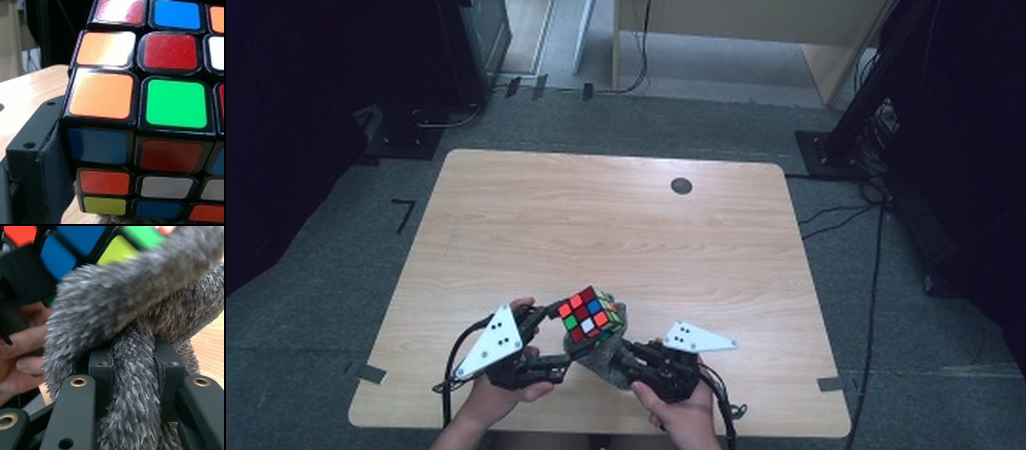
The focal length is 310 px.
<question>does the cube at (x=174, y=112) exceed 20 cm in distance from the camera
Write 1 for yes and 0 for no.</question>
<answer>0</answer>
<question>How far is it from point (x=37, y=140) over to the cube at (x=174, y=112)?</question>
<answer>approx. 4 cm</answer>
<question>Report the depth value at point (x=123, y=216).</question>
<answer>approx. 13 cm</answer>
<question>is point (x=37, y=140) further away than 4 cm from cam
Write 1 for yes and 0 for no.</question>
<answer>1</answer>
<question>Which one's further back, point (x=140, y=196) or point (x=52, y=190)?</question>
<answer>point (x=140, y=196)</answer>
